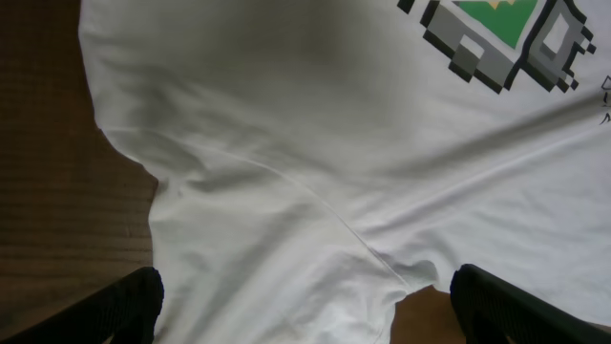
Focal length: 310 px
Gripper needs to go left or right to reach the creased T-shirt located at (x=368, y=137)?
right
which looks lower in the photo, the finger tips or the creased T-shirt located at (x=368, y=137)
the finger tips
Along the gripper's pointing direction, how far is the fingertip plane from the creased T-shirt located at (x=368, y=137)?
~113 millimeters
